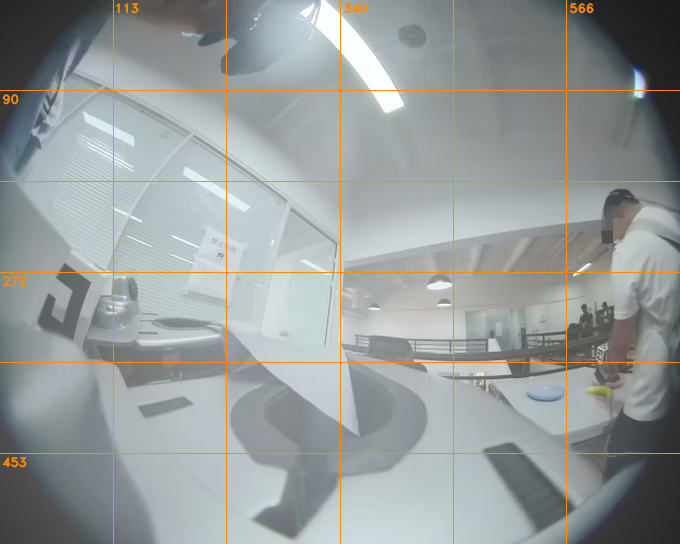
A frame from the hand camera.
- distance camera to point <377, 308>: 20.5 ft
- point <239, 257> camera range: 3.4 ft
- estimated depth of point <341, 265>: 6.8 ft
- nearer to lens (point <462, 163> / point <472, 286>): point <462, 163>
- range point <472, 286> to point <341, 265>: 18.4 ft
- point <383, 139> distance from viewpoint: 5.6 ft
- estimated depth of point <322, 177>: 6.4 ft
